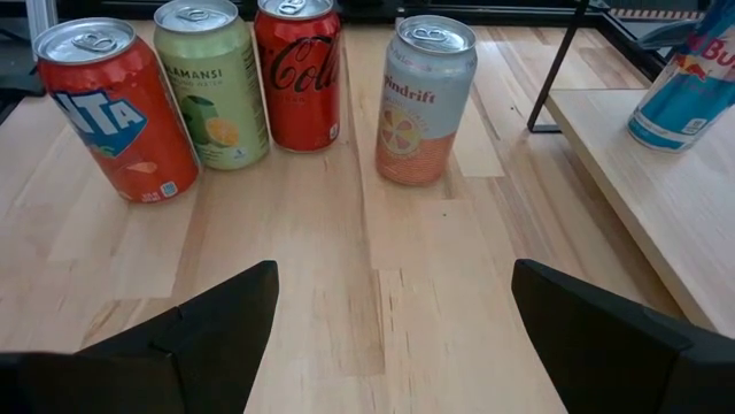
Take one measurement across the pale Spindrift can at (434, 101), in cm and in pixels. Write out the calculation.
Physical span ≈ 6.2 cm
Edge pixels: (382, 95), (465, 105)
Span in the image = √((465 − 382)² + (105 − 95)²) = 84 px
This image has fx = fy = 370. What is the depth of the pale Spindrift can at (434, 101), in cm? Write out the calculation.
Depth = focal length × physical span / span in the image = 370 × 6.2 / 84 = 27.3 cm
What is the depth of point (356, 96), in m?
0.413
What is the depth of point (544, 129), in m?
0.391
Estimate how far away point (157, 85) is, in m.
0.244
